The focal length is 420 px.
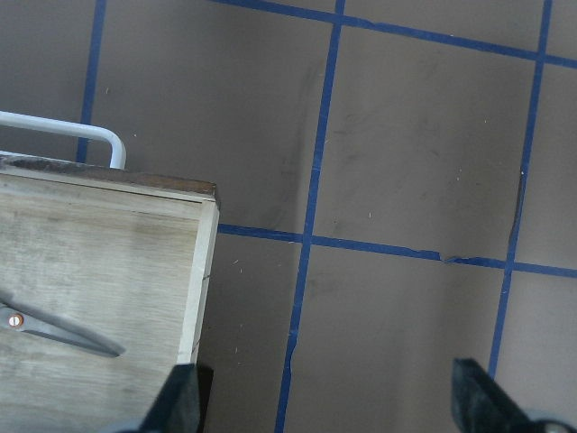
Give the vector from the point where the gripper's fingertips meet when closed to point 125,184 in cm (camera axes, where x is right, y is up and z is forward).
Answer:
(-12.3, 8.1, 12.3)

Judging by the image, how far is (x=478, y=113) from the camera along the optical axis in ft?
1.523

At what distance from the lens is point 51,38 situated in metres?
0.417

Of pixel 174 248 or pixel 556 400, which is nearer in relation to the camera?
pixel 174 248

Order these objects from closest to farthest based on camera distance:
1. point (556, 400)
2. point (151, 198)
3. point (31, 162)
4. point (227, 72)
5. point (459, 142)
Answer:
point (31, 162)
point (151, 198)
point (227, 72)
point (459, 142)
point (556, 400)

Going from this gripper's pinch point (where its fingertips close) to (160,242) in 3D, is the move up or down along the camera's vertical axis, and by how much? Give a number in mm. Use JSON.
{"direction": "up", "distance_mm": 38}

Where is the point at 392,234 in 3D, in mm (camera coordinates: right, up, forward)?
(114, -18, 463)

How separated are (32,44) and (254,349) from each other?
387 mm

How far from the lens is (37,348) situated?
1.048 feet

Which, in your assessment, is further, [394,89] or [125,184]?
[394,89]

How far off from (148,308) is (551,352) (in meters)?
0.457

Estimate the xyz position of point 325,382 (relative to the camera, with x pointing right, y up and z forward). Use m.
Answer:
(0.039, -0.183, 0.466)

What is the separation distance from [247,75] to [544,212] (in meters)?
0.368

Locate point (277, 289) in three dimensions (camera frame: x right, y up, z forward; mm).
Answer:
(-13, -77, 454)

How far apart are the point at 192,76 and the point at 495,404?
406 mm

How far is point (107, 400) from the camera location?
32.2cm

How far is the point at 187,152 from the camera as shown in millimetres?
437

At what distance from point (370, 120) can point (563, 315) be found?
323 mm

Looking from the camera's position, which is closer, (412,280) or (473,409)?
(473,409)

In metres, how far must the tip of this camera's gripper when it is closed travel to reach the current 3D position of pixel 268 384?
0.326

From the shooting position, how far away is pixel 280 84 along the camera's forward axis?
0.441 meters

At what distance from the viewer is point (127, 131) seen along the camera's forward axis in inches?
16.92

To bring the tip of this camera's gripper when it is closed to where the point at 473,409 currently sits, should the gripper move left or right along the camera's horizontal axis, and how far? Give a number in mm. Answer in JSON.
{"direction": "right", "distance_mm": 44}

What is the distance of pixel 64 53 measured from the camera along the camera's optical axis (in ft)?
1.375

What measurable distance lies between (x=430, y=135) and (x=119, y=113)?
1.086 ft

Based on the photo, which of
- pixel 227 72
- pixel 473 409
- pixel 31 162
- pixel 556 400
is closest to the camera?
pixel 473 409

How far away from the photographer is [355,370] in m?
0.468
